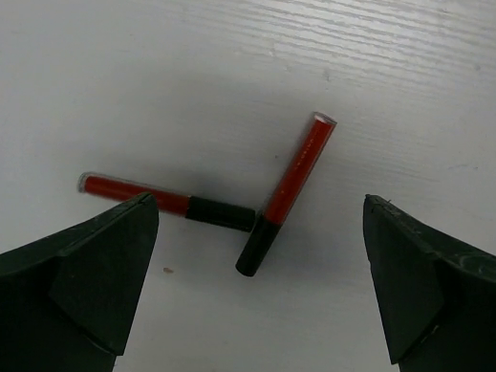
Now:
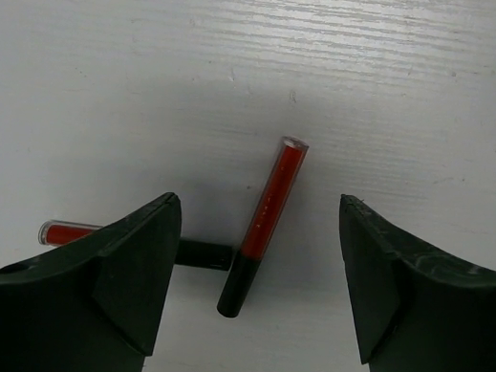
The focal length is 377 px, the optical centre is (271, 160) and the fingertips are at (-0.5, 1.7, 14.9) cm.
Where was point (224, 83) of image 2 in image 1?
[263, 57]
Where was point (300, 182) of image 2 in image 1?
[325, 156]
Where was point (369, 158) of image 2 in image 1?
[391, 139]
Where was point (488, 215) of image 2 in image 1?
out of view
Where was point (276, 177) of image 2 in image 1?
[304, 148]
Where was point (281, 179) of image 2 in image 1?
[308, 151]
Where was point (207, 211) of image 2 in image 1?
[234, 175]
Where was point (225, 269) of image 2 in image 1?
[247, 230]
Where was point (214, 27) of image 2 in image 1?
[260, 3]
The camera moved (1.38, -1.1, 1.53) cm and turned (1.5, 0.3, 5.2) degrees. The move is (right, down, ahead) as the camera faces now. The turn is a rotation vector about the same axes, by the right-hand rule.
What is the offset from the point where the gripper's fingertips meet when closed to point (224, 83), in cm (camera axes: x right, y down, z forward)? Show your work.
Same point in image 1: (263, 57)
Lens distortion: small
Corrected for the turn = (263, 57) rotated by (-1.5, -0.3, -5.2) degrees = (252, 69)
Parallax in x = 252 - 224 = 28 px
Pixels from centre = 252 - 271 = -19 px
Depth = (focal length * move right - pixels from centre * move ahead) / parallax = (377 * 1.38 - (-19) * 1.53) / 28 = (520.26 - (-29.07)) / 28 = 549.33 / 28 = 19.6 cm
Right of the camera = (x - centre x) * depth / focal length = (224 - 271) * 19.6 / 377 = -2.4 cm
Down from the camera = (y - centre y) * depth / focal length = (83 - 160) * 19.6 / 377 = -4.0 cm
From the fingertips = (right, down, depth) - fingertips = (-2.4, -4.0, 19.6) - (-0.5, 1.7, 14.9) = (-1.9, -5.7, 4.7) cm
Between the fingers? no
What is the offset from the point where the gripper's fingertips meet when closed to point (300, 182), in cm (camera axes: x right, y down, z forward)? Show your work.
Same point in image 1: (325, 156)
Lens distortion: small
Corrected for the turn = (325, 156) rotated by (-1.5, -0.3, -5.2) degrees = (323, 161)
Parallax in x = 323 - 300 = 23 px
Pixels from centre = 323 - 271 = 52 px
Depth = (focal length * move right - pixels from centre * move ahead) / parallax = (377 * 1.38 - 52 * 1.53) / 23 = (520.26 - 79.56) / 23 = 440.7 / 23 = 19.2 cm
Right of the camera = (x - centre x) * depth / focal length = (300 - 271) * 19.2 / 377 = 1.5 cm
Down from the camera = (y - centre y) * depth / focal length = (182 - 160) * 19.2 / 377 = 1.1 cm
From the fingertips = (right, down, depth) - fingertips = (1.5, 1.1, 19.2) - (-0.5, 1.7, 14.9) = (2.0, -0.6, 4.3) cm
Between the fingers? no
